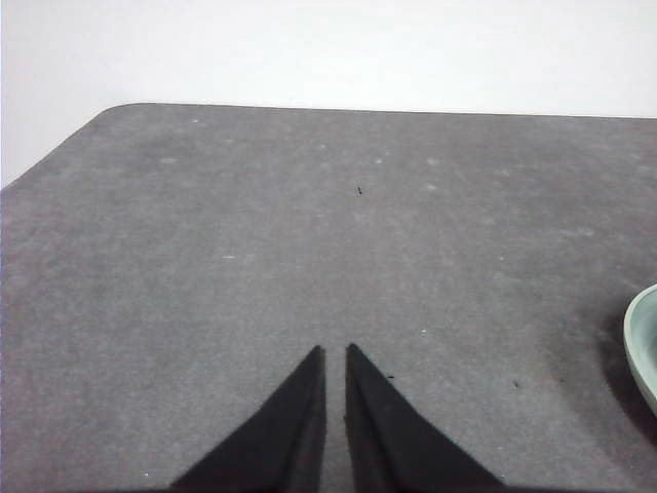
Depth-wise, the surface at (448,172) or the surface at (117,266): which comes first?
A) the surface at (448,172)
B) the surface at (117,266)

B

Depth-wise, the surface at (296,254) or the surface at (625,66): which comes first?
A) the surface at (296,254)
B) the surface at (625,66)

A

Depth-wise, the surface at (302,272) or the surface at (477,147): which comes first?
A) the surface at (477,147)
B) the surface at (302,272)

B

Let me know whether the surface at (293,402) is farther from the camera than 4 cm.
A) Yes
B) No

A

Estimate, in the real 3D scene, the distance from the surface at (296,254) to the surface at (477,147).
A) 70.1 cm
B) 34.0 cm

B

Next, the distance between the surface at (448,172) and the surface at (117,266).
A) 117.7 cm
B) 213.9 cm
C) 35.7 cm
D) 64.8 cm

C

Please compute the straight-line distance between the surface at (625,66) and the surface at (293,402).
A) 40.2 cm
B) 81.3 cm

B

